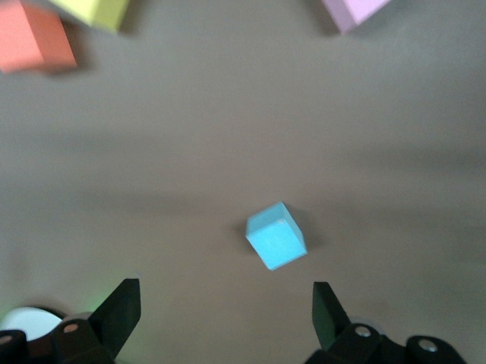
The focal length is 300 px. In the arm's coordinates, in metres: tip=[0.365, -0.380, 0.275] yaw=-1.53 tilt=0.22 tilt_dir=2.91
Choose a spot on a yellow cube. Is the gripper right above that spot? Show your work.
Yellow cube: at (103, 14)
Spot straight below the gripper: (249, 171)
Error right in the image: about -0.165 m
Error up in the image: about 0.201 m
Image right, in the arm's axes = (cos(yaw), sin(yaw)) = (cos(-1.53), sin(-1.53)) = (0.041, -0.999)
Image up, in the arm's axes = (-sin(yaw), cos(yaw)) = (0.999, 0.041)
Move = error right * image right + error up * image up = -0.165 * (0.041, -0.999) + 0.201 * (0.999, 0.041) = (0.194, 0.173) m
New position = tip + move = (0.365, -0.380) + (0.194, 0.173) = (0.559, -0.207) m
Length of the move = sqrt(0.194^2 + 0.173^2) = 0.260 m
Lined up (within 0.02 m)? 0.260 >= 0.02, so no
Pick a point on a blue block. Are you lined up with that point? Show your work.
Blue block: at (274, 234)
Spot straight below the gripper: (249, 171)
Error right in the image: about 0.035 m
Error up in the image: about -0.072 m
Image right, in the arm's axes = (cos(yaw), sin(yaw)) = (cos(-1.53), sin(-1.53)) = (0.041, -0.999)
Image up, in the arm's axes = (-sin(yaw), cos(yaw)) = (0.999, 0.041)
Move = error right * image right + error up * image up = 0.035 * (0.041, -0.999) + (-0.072) * (0.999, 0.041) = (-0.070, -0.038) m
New position = tip + move = (0.365, -0.380) + (-0.070, -0.038) = (0.295, -0.418) m
Length of the move = sqrt((-0.070)^2 + (-0.038)^2) = 0.080 m
Lined up (within 0.02 m)? 0.080 >= 0.02, so no
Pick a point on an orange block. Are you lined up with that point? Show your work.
Orange block: at (34, 43)
Spot straight below the gripper: (249, 171)
Error right in the image: about -0.242 m
Error up in the image: about 0.169 m
Image right, in the arm's axes = (cos(yaw), sin(yaw)) = (cos(-1.53), sin(-1.53)) = (0.041, -0.999)
Image up, in the arm's axes = (-sin(yaw), cos(yaw)) = (0.999, 0.041)
Move = error right * image right + error up * image up = -0.242 * (0.041, -0.999) + 0.169 * (0.999, 0.041) = (0.159, 0.249) m
New position = tip + move = (0.365, -0.380) + (0.159, 0.249) = (0.524, -0.131) m
Length of the move = sqrt(0.159^2 + 0.249^2) = 0.295 m
Lined up (within 0.02 m)? 0.295 >= 0.02, so no
